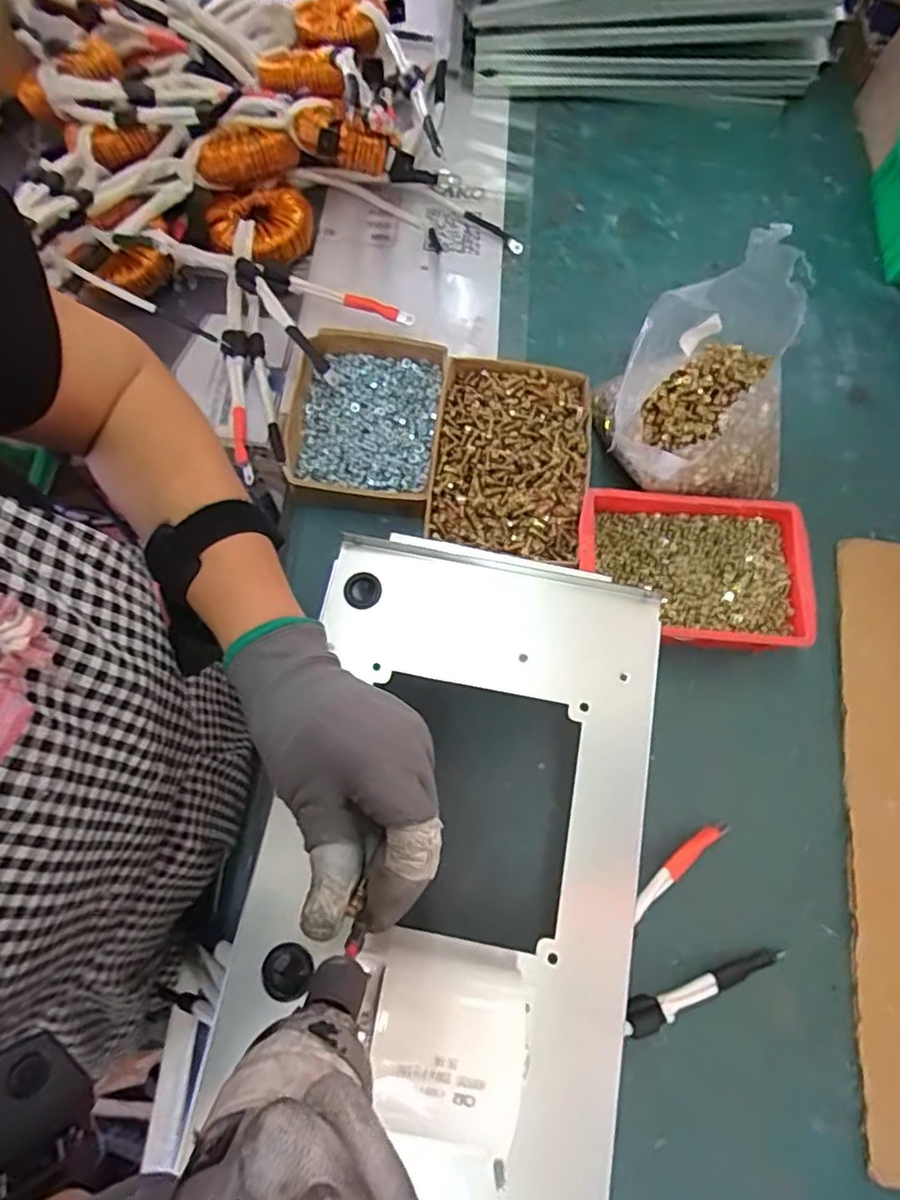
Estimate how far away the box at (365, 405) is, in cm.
62.6
